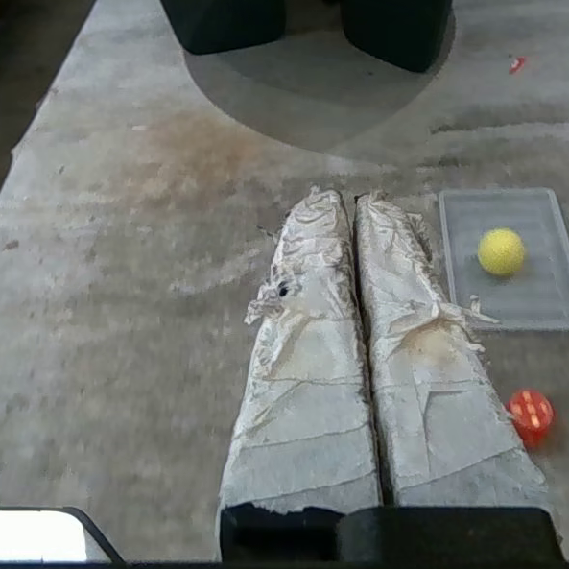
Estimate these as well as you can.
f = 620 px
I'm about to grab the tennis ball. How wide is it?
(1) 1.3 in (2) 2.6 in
2
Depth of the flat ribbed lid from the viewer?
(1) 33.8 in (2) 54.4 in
1
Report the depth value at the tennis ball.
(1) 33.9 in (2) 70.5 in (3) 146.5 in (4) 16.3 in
1
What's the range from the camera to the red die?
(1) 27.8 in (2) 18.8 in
1
